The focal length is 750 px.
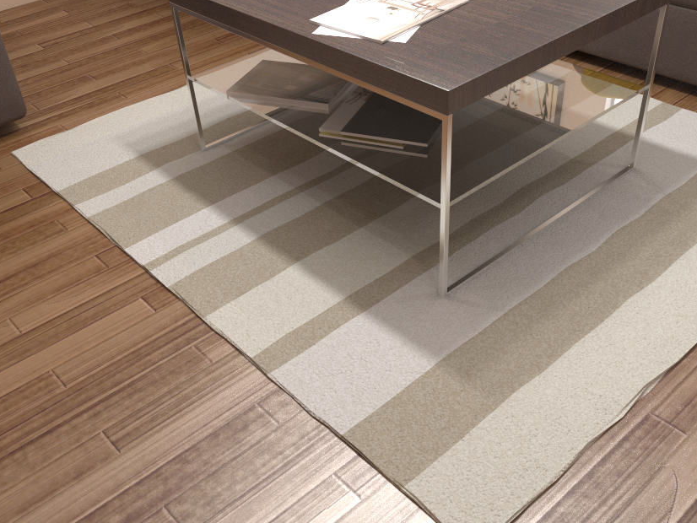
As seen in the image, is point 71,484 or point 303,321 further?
point 303,321

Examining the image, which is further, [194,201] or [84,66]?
[84,66]

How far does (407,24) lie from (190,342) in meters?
0.92

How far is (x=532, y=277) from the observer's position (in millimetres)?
1899

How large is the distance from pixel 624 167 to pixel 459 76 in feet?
3.10

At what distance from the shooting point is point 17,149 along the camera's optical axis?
263 cm

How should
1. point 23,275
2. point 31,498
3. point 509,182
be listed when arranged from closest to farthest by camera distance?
1. point 31,498
2. point 23,275
3. point 509,182

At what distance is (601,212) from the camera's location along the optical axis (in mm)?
2113

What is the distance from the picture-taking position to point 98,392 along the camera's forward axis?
5.52ft

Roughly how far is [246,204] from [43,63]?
5.20 ft

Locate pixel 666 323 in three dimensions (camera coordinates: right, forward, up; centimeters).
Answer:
(74, 174, -14)

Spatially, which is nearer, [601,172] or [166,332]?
[166,332]

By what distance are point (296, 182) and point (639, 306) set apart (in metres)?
1.07

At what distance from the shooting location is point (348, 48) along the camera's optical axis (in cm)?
173

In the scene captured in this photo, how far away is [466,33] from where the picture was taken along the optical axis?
1757 mm

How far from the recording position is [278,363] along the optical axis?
1.71 m

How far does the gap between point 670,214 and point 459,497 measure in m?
1.13

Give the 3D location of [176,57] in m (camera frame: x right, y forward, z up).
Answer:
(-0.73, 3.22, 0.87)

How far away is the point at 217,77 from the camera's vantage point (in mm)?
2363

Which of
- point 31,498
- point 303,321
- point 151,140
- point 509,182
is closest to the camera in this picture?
point 31,498

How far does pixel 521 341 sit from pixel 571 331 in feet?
0.41

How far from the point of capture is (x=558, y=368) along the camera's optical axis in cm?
165

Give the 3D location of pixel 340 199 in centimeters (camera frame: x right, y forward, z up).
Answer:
(-2, 224, 19)
